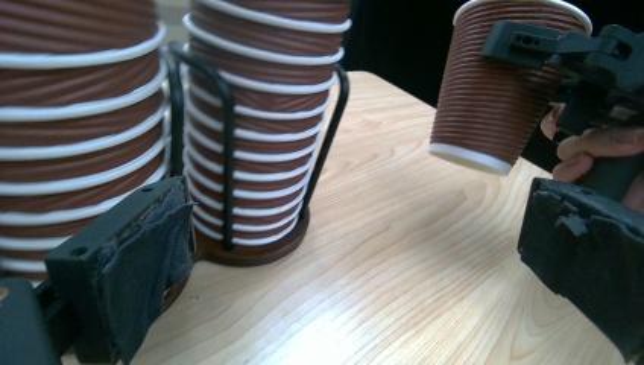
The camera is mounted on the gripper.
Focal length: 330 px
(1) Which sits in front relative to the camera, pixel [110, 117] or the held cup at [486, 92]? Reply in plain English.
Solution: Pixel [110, 117] is the nearer one.
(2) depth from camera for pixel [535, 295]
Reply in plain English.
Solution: I'd estimate 26.9 centimetres.
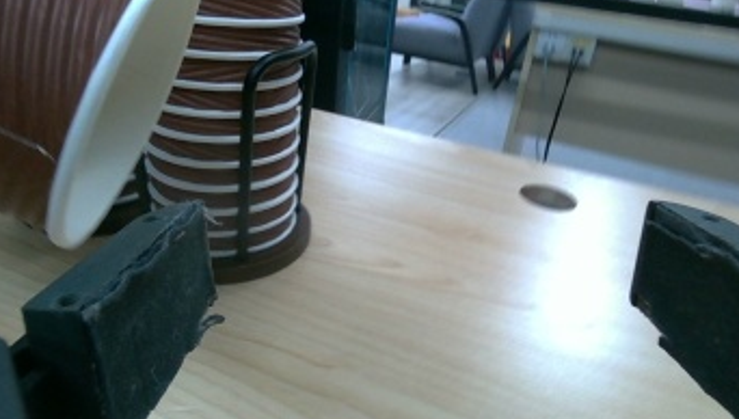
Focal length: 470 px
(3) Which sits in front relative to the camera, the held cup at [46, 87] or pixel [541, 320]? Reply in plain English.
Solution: The held cup at [46, 87] is the nearer one.
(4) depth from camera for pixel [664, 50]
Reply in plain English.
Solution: I'd estimate 133.4 centimetres.
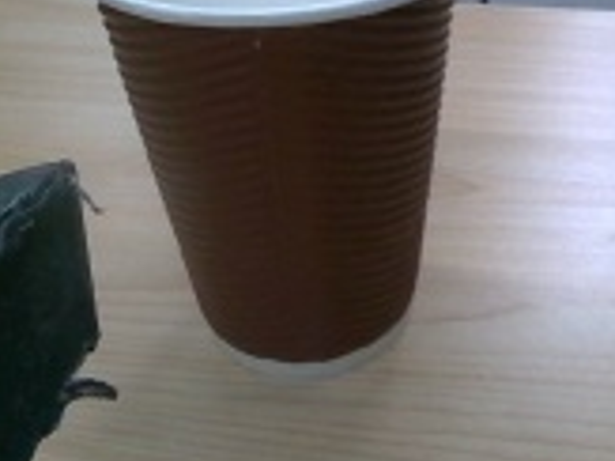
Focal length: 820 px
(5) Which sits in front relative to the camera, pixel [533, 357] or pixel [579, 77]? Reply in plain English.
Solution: Pixel [533, 357] is the nearer one.
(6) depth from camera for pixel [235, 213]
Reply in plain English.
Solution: I'd estimate 18.9 centimetres.
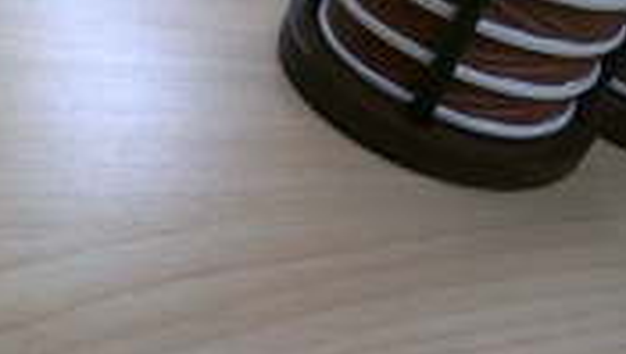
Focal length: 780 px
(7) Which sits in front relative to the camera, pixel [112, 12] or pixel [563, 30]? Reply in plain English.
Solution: Pixel [563, 30] is the nearer one.
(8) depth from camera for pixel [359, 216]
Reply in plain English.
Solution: I'd estimate 20.3 centimetres.
